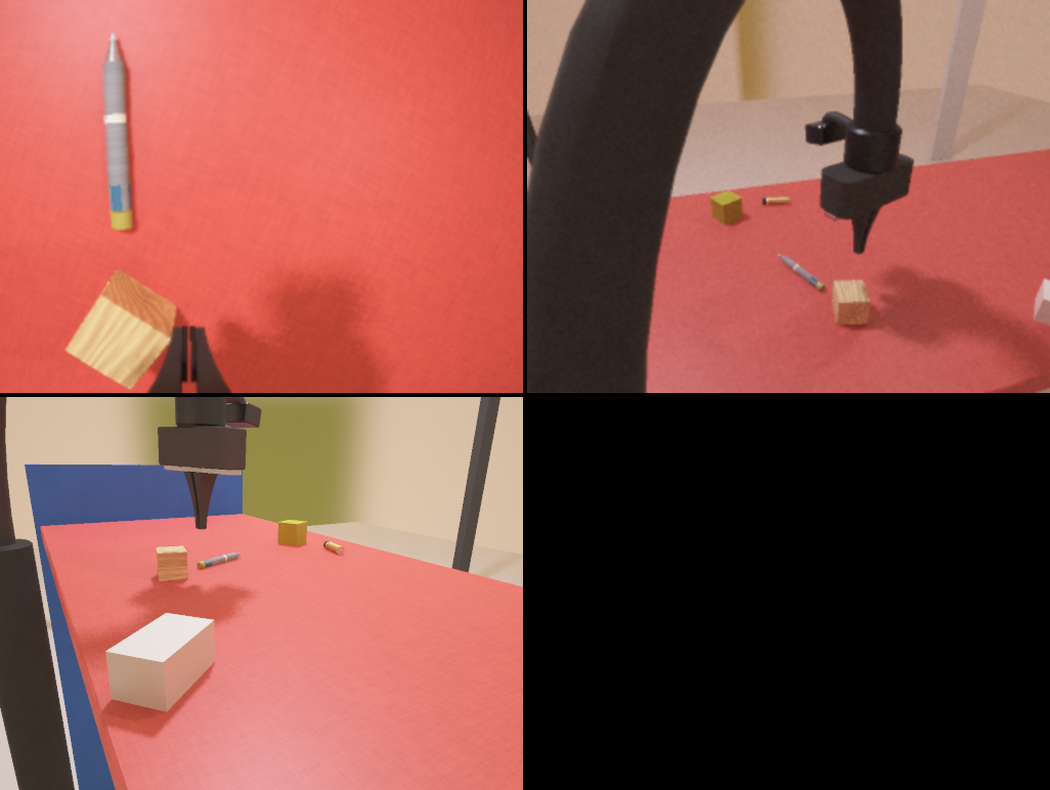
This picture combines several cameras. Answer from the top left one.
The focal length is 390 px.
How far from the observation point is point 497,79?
0.675 ft

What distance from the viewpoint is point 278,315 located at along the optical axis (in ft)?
0.671

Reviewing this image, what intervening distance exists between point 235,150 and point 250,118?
0.058ft

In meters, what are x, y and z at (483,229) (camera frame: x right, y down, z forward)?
(0.143, 0.020, 0.219)

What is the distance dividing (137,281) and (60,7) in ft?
0.490

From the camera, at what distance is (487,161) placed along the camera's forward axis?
212 mm

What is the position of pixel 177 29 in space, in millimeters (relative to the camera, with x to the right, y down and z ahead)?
(-39, -82, 173)

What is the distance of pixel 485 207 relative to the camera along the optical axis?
21.7cm

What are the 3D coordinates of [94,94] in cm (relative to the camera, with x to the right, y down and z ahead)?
(-8.0, -5.0, 17.1)

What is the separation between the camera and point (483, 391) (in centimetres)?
24.7

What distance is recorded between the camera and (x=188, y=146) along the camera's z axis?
7.20 inches

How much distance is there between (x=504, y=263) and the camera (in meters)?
0.227

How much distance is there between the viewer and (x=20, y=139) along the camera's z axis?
0.550 ft

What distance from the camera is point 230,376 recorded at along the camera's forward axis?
20.7 cm
